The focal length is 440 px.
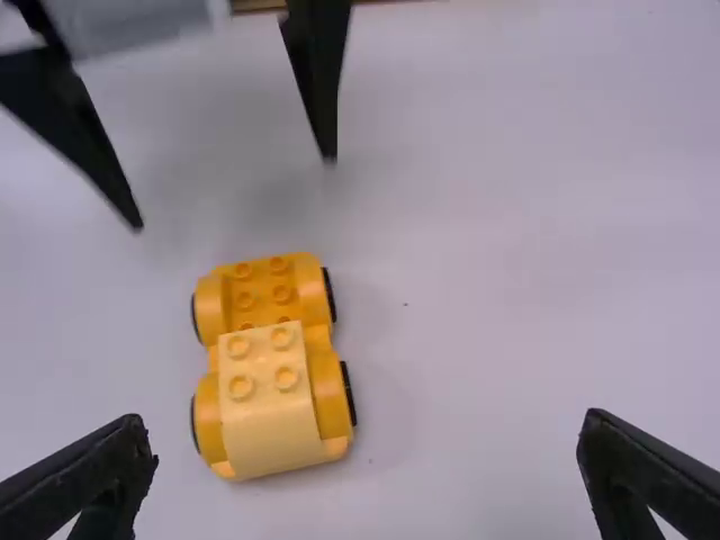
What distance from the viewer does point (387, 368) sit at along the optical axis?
20.0 cm

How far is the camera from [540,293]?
0.720 feet

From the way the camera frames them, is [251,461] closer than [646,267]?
Yes

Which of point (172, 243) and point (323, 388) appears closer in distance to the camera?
point (323, 388)

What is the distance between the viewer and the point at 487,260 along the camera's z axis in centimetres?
23.1

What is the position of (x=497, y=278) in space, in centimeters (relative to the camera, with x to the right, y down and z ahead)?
(6.9, 0.2, 22.5)

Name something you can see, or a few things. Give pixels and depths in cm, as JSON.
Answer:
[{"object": "paler yellow block", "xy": [269, 406], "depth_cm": 15.1}]

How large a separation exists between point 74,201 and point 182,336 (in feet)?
0.413

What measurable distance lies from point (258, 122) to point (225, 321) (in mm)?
171

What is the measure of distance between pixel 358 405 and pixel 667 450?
13.3cm

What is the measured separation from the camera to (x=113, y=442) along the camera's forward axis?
0.082m

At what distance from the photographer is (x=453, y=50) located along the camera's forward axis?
1.130ft

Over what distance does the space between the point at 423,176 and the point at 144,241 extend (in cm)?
16.6

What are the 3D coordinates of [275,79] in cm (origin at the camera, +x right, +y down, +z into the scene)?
(-6.5, -14.7, 32.9)

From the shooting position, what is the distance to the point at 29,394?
198 millimetres

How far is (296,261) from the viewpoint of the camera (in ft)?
0.650

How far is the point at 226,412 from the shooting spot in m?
0.151

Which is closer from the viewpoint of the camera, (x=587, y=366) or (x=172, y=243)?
(x=587, y=366)
